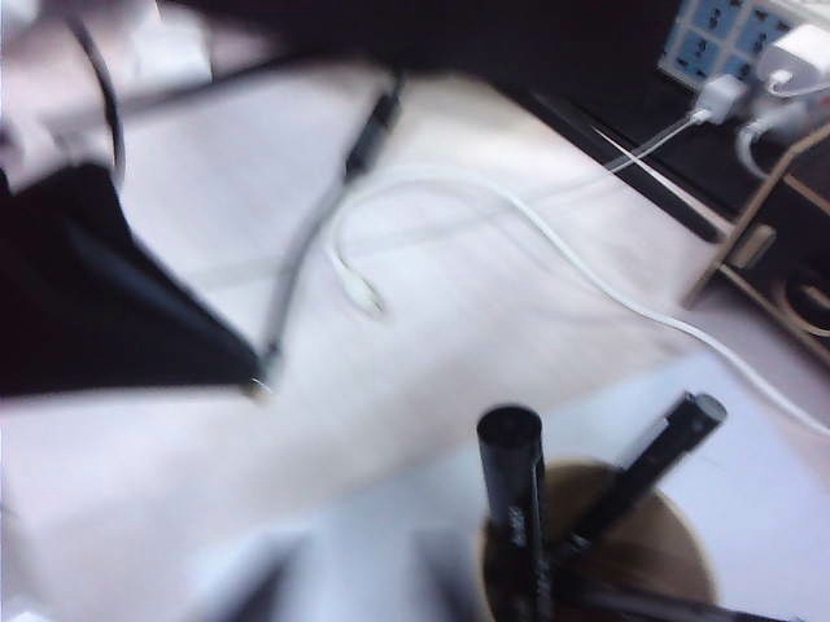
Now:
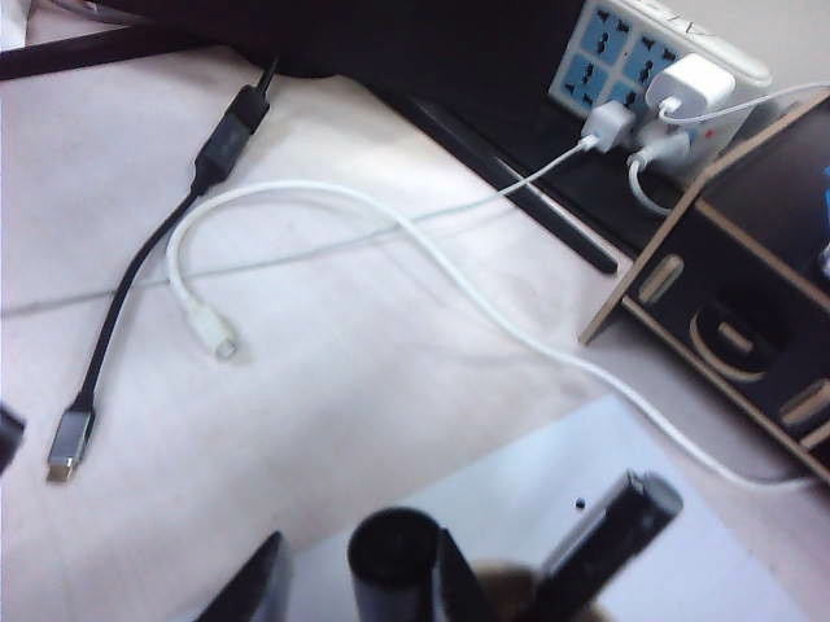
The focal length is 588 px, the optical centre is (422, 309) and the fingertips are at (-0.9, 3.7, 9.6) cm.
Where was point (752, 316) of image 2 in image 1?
out of view
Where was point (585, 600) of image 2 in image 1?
[646, 483]
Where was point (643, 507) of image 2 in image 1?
[694, 415]
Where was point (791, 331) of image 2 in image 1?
out of view
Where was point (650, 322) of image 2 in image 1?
[745, 286]
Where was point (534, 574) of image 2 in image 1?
[611, 466]
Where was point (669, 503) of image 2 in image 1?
[716, 412]
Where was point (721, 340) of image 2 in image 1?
[809, 301]
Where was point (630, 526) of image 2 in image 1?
[685, 431]
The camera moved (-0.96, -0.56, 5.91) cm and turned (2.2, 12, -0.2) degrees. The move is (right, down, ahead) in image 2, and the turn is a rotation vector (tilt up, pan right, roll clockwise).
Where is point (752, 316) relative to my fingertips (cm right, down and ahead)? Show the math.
Match in image 1: out of view, so can't triangulate
Depth ≈ 25.8 cm
Right of the camera = (x - centre x) · depth / focal length = (752 - 422) · 25.8 / 588 = 14.5 cm
Down from the camera = (y - centre y) · depth / focal length = (316 - 309) · 25.8 / 588 = 0.3 cm
Offset = (right, down, depth) - fingertips = (14.5, 0.3, 25.8) - (-0.9, 3.7, 9.6) = (15.4, -3.4, 16.2) cm
Is that point where the fingertips would close? no
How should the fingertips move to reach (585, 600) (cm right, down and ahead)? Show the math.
Match in image 1: (646, 483)
Lens distortion: small
Without the rotation = (646, 483) rotated by (-2.2, -12, 0.2) degrees = (515, 498)
Shift in y = 498 - 600 = -102 px
Pixels from centre = 498 - 309 = 189 px
Depth = (focal length · move down - pixels from centre · move ahead) / shift = (588 · (-0.56) - 189 · 5.91) / (-102) = (-329.28 - 1116.99) / (-102) = -1446.27 / (-102) = 14.2 cm
Right of the camera = (x - centre x) · depth / focal length = (585 - 422) · 14.2 / 588 = 3.9 cm
Down from the camera = (y - centre y) · depth / focal length = (600 - 309) · 14.2 / 588 = 7.0 cm
Offset = (right, down, depth) - fingertips = (3.9, 7.0, 14.2) - (-0.9, 3.7, 9.6) = (4.8, 3.3, 4.6) cm
Is that point where the fingertips would close? no
